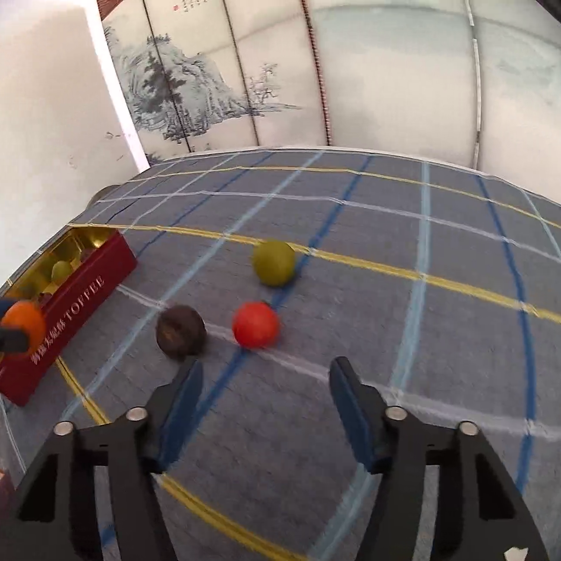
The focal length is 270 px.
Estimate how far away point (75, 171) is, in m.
1.28
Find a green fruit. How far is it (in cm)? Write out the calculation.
Pixel: (272, 258)
Edge pixels: (274, 240), (274, 286)
Span in pixels = 286 − 240 = 46 px
True span ≈ 3.7 cm
Distance from the camera = focal length × true span / span in pixels = 270 × 3.7 / 46 = 21.7 cm
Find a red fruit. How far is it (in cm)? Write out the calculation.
Pixel: (256, 322)
Edge pixels: (232, 325), (279, 325)
Span in pixels = 279 − 232 = 47 px
True span ≈ 3.0 cm
Distance from the camera = focal length × true span / span in pixels = 270 × 3.0 / 47 = 17.2 cm
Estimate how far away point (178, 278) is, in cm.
25.3
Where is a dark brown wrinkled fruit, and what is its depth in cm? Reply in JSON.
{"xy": [181, 334], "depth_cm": 17.3}
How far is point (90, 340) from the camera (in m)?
0.22
